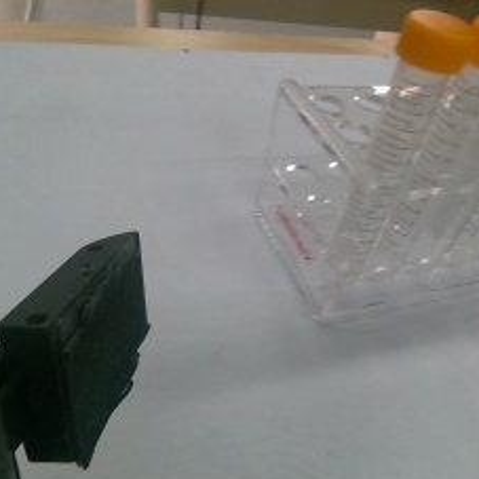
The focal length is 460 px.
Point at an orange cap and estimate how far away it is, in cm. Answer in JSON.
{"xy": [435, 43], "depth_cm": 13.0}
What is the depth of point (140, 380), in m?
0.167
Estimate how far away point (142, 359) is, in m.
0.173
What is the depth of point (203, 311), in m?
0.194
